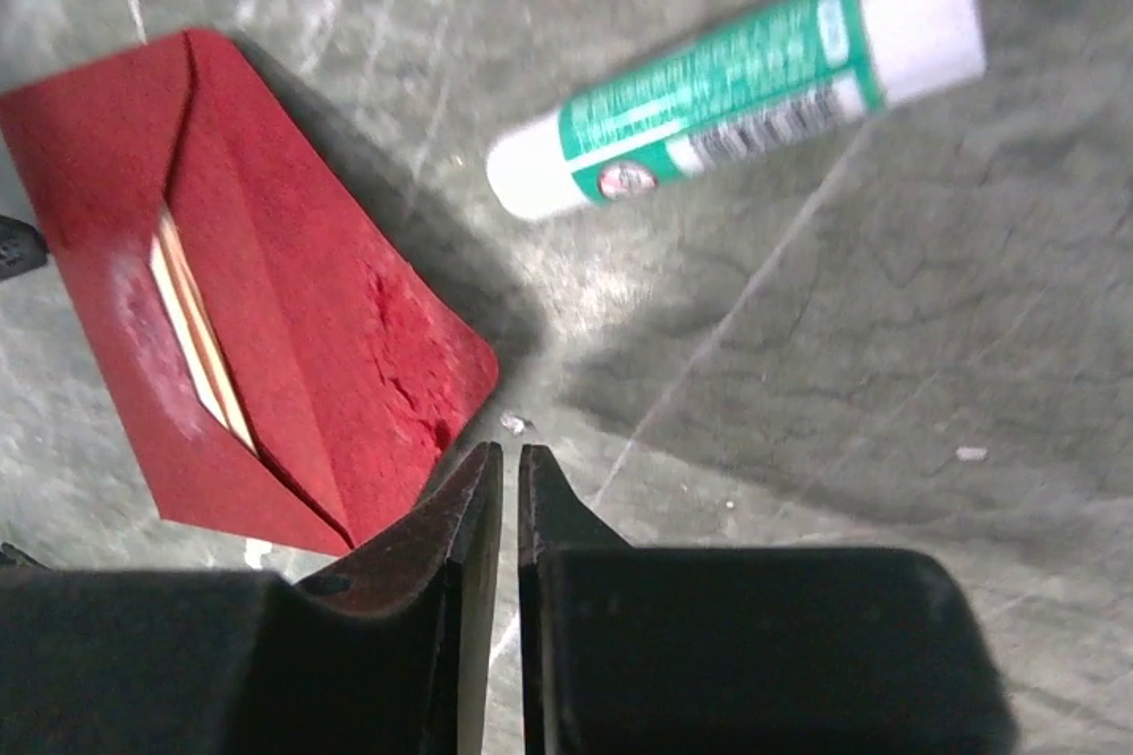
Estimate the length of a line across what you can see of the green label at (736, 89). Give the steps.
True size ≈ 4.8 cm
Endpoints: (564, 151), (866, 43)
Size in pixels = √((866 - 564)² + (151 - 43)²) = 321 px
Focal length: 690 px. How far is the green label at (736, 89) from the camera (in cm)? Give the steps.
Depth = focal length · true size / size in pixels = 690 · 4.8 / 321 = 10.3 cm
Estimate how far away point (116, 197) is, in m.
0.211
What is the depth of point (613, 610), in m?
0.032
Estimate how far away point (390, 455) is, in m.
0.192
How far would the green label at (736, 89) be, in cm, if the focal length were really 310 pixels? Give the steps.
Depth = focal length · true size / size in pixels = 310 · 4.8 / 321 = 4.6 cm
